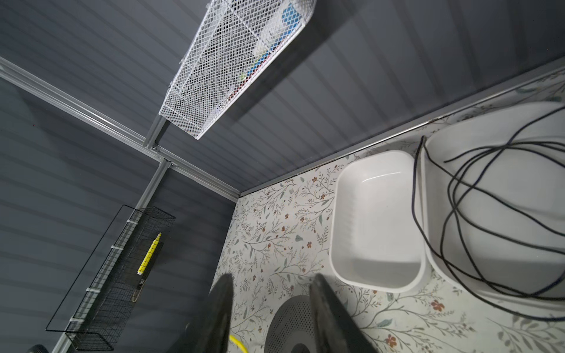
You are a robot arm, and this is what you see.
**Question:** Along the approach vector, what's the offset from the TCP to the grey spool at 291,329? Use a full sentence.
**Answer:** For the fingertips to be even with the grey spool at 291,329, the arm must advance 6.1in.

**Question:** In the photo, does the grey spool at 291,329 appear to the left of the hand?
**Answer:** no

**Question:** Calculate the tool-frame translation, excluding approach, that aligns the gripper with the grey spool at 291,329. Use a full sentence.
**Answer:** The in-plane displacement from the gripper axis to the grey spool at 291,329 amounts to 1.6in right and 13.5in down.

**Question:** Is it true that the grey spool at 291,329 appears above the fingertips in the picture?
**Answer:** No.

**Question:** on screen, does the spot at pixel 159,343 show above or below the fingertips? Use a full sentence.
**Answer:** The spot at pixel 159,343 appears below the fingertips in the camera image.

